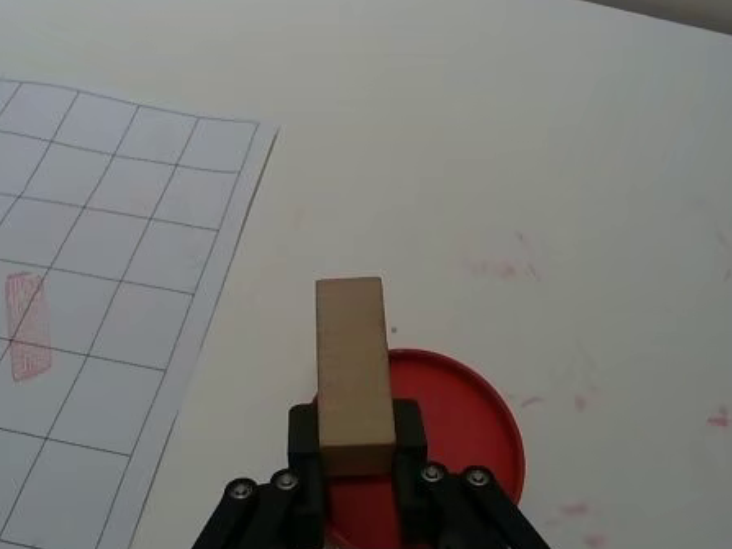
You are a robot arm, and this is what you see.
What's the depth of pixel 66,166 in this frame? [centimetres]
22.7 cm.
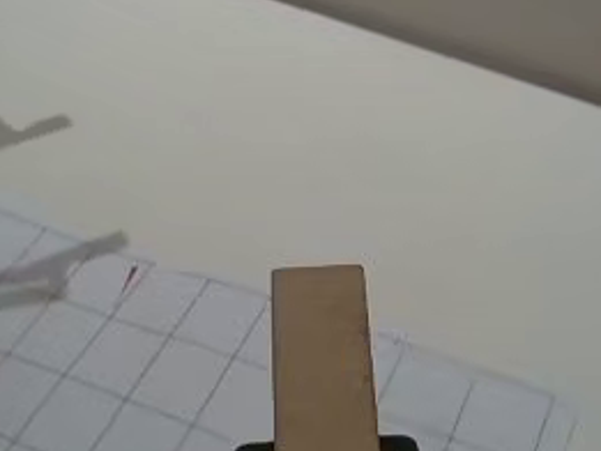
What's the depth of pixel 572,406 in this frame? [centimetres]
27.1 cm.
